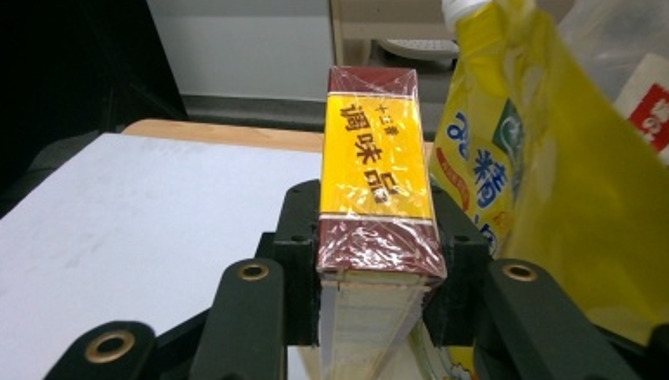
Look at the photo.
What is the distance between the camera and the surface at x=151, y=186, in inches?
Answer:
15.3 inches
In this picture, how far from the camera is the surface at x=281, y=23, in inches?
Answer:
51.5 inches
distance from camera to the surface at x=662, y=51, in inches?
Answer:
4.2 inches
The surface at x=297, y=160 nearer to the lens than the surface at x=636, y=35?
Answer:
no
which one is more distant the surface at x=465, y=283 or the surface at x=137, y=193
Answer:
the surface at x=137, y=193
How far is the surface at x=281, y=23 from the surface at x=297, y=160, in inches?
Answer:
42.3 inches
